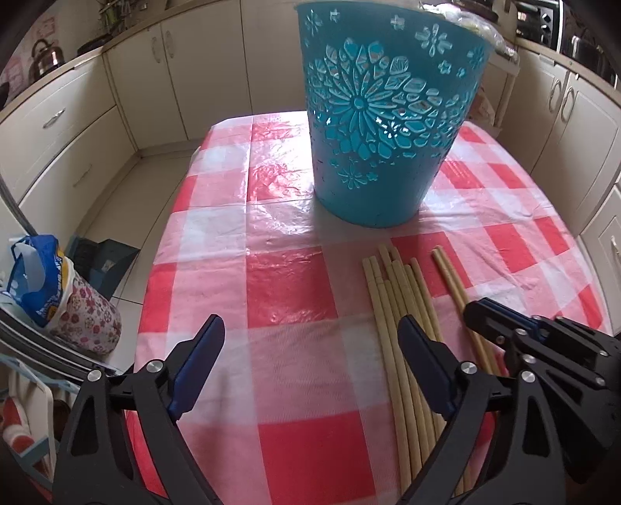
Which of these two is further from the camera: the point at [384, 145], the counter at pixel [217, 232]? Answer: counter at pixel [217, 232]
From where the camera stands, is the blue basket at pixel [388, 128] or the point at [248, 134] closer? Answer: blue basket at pixel [388, 128]
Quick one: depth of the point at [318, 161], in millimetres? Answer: 170
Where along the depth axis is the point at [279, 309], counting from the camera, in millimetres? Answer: 146
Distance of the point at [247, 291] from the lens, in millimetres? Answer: 153
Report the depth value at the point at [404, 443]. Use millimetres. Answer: 93
